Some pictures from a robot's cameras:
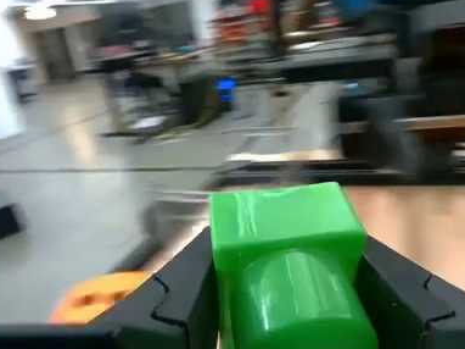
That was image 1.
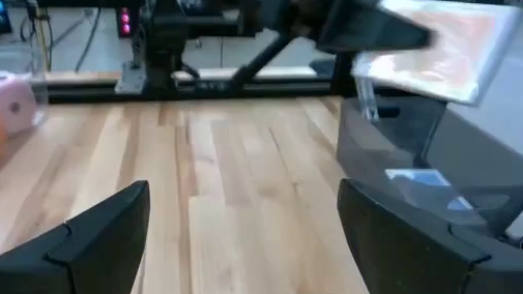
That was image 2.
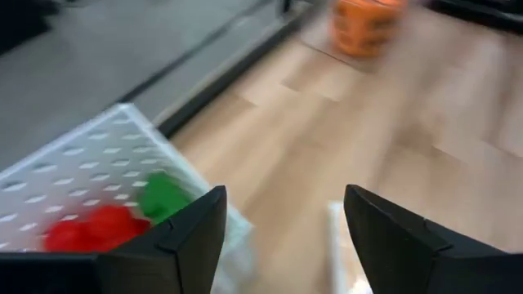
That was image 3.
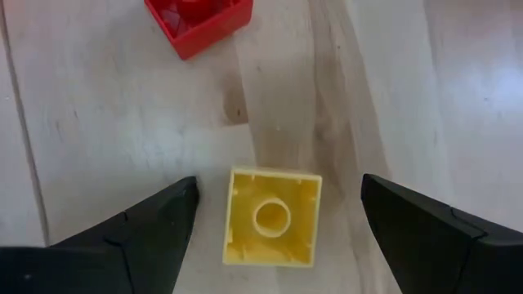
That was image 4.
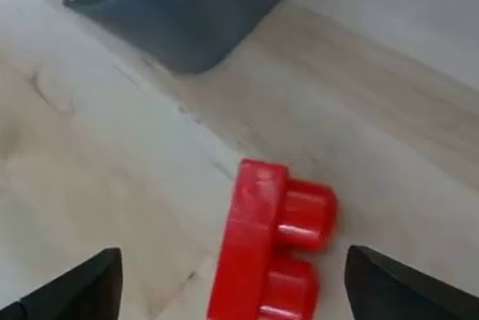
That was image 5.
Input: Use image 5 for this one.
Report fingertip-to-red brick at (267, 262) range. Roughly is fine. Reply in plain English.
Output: The gap between the jaw tips and the red brick at (267, 262) is about 48 millimeters.
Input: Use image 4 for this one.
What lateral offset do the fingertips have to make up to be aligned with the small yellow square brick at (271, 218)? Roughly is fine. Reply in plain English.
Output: Seen from the wrist camera, the small yellow square brick at (271, 218) is offset from the fingertips by 6 millimeters left.
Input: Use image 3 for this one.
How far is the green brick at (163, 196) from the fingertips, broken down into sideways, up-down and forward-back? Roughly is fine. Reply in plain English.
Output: I can touch the green brick at (163, 196) with my fingertips by moving 106 millimeters left, 73 millimeters down and 125 millimeters forward.
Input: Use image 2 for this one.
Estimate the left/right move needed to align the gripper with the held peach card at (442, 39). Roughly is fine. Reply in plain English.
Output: Centering the tool tip on the held peach card at (442, 39) calls for a sideways translation of 151 millimeters right.
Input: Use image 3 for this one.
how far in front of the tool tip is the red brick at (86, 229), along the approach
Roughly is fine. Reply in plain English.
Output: The red brick at (86, 229) lies ahead of the gripper tips, along the gripper axis, by 80 millimeters.
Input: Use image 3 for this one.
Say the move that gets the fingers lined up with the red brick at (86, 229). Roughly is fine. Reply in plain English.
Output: For a straight-on approach to the red brick at (86, 229), shift the end effector 154 millimeters left and 78 millimeters down.
